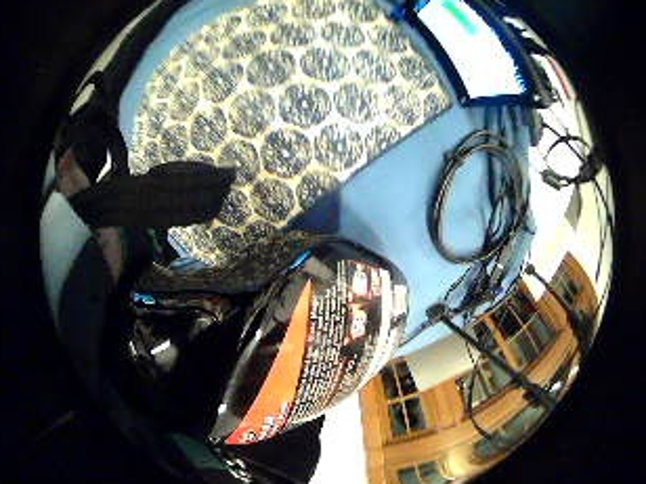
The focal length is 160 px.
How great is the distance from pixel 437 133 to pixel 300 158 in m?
0.133

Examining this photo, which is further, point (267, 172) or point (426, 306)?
point (426, 306)

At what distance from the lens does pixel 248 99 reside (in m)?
0.084

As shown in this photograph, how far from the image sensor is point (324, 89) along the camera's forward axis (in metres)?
0.087

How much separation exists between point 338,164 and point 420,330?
13.57 inches

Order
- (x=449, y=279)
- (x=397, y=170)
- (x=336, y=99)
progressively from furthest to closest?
(x=449, y=279) → (x=397, y=170) → (x=336, y=99)

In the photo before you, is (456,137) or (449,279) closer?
(456,137)

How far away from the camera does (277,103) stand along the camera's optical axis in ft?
0.294

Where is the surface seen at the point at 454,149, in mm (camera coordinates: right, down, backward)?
(134, -93, -114)

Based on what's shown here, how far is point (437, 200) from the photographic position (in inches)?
5.18

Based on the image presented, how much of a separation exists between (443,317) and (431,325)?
0.168ft

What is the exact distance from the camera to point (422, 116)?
3.89 inches

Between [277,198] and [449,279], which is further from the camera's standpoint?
[449,279]

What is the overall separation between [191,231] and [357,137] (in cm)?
20.0

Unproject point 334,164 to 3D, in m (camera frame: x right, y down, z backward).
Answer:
(0.009, -0.062, -0.118)

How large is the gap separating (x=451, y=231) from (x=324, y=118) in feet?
0.602

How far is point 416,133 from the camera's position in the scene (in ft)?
0.362

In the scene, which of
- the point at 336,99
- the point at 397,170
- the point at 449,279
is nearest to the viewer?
the point at 336,99

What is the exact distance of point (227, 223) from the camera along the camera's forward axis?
140 mm

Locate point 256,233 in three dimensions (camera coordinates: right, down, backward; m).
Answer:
(-0.064, -0.008, -0.146)

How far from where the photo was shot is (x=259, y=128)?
0.098 metres

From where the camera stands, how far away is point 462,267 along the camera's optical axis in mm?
186

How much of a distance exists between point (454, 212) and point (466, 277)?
142 mm
